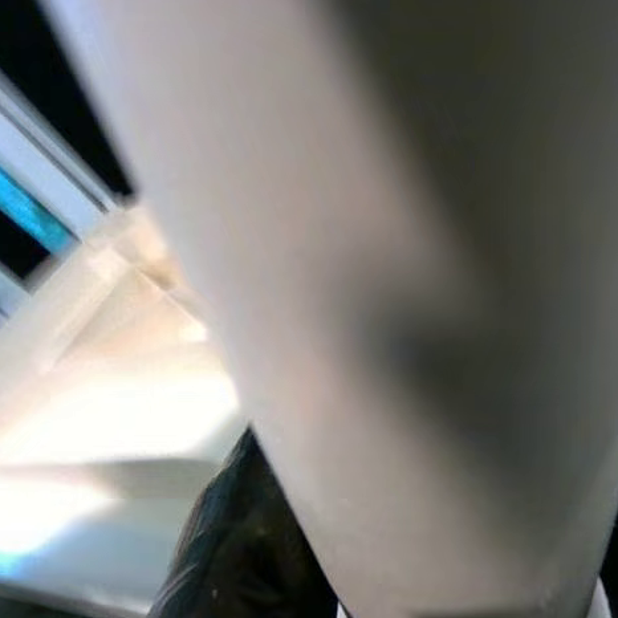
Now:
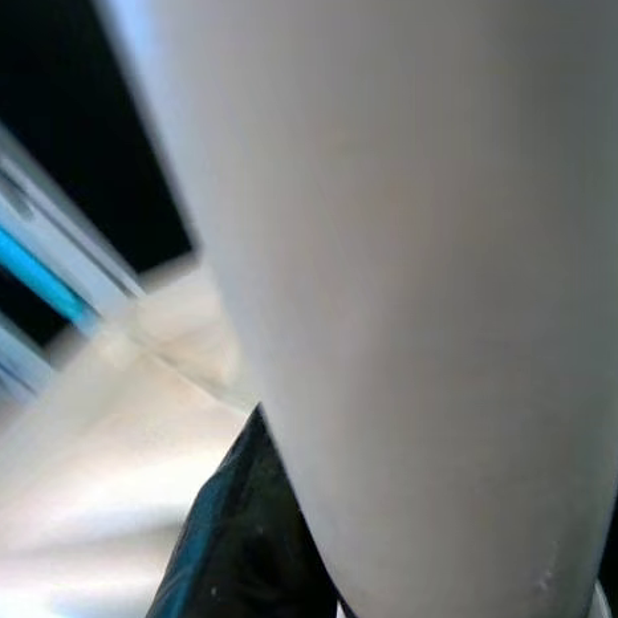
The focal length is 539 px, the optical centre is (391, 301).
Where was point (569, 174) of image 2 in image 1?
out of view
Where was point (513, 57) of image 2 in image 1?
out of view
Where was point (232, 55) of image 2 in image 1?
out of view
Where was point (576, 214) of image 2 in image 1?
out of view
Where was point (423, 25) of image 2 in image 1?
out of view
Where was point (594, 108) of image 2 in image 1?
out of view
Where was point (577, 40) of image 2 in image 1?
out of view
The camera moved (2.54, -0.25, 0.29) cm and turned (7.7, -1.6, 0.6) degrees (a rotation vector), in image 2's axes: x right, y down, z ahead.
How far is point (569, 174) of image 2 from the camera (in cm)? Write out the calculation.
Match in image 1: out of view, so can't triangulate
Depth ~ 4.5 cm
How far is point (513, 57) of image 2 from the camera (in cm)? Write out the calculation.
Match in image 1: out of view, so can't triangulate
Depth ~ 4.1 cm
